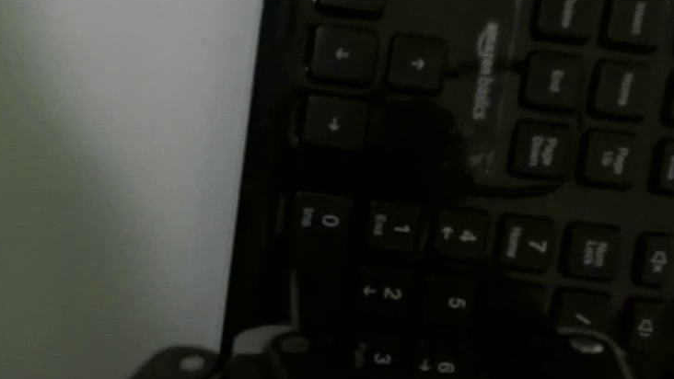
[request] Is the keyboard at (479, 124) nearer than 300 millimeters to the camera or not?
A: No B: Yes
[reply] B: Yes
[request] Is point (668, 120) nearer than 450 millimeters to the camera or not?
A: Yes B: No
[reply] A: Yes
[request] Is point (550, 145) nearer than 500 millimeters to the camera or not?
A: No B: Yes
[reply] B: Yes
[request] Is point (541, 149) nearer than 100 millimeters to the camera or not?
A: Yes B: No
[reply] B: No
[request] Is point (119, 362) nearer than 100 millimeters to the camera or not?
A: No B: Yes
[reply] A: No
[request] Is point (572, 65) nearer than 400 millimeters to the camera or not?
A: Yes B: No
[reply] A: Yes
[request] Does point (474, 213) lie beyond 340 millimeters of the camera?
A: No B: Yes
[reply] A: No
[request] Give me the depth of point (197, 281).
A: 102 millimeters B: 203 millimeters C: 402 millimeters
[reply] B: 203 millimeters
